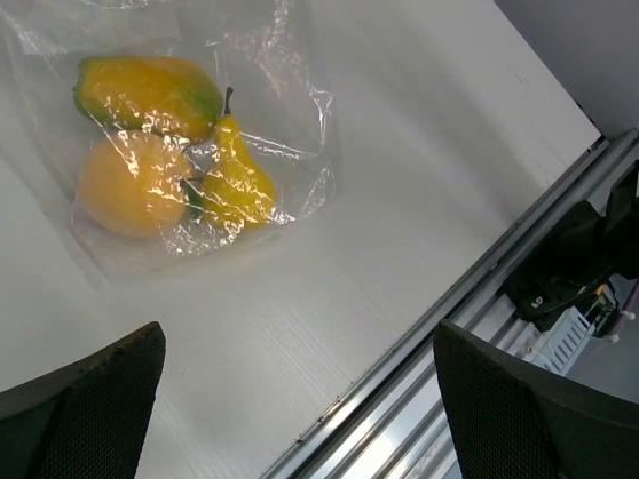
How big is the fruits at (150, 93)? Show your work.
True size ≈ 10.8 cm
Edge pixels: (77, 81), (220, 106)
Size in pixels = √((220 − 77)² + (106 − 81)²) = 145 px
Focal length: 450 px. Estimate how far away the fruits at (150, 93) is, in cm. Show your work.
Depth = focal length × true size / size in pixels = 450 × 10.8 / 145 = 33.5 cm
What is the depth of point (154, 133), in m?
0.326
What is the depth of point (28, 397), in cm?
8.4
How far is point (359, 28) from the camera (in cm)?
51.8
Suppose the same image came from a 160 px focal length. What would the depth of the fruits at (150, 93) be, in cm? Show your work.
Depth = focal length × true size / size in pixels = 160 × 10.8 / 145 = 11.9 cm
